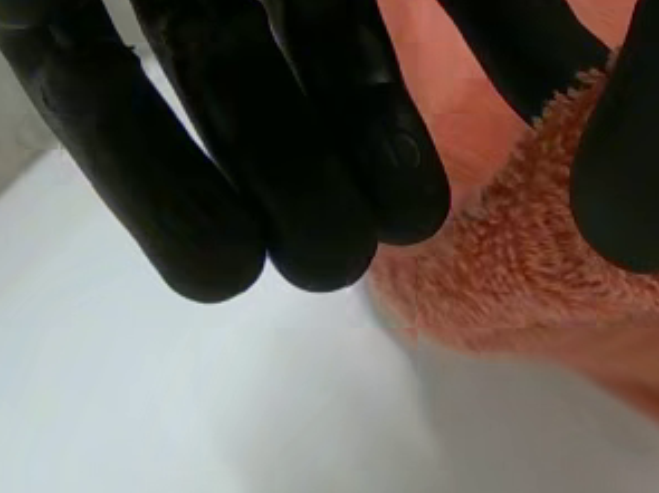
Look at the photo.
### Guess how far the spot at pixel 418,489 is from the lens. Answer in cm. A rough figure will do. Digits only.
22

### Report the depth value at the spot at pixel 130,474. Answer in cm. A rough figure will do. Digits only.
31

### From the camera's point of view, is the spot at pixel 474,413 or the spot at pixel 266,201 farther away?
spot at pixel 474,413

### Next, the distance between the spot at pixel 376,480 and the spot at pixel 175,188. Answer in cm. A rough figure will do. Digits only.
14

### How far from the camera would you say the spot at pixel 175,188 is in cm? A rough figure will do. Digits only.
12

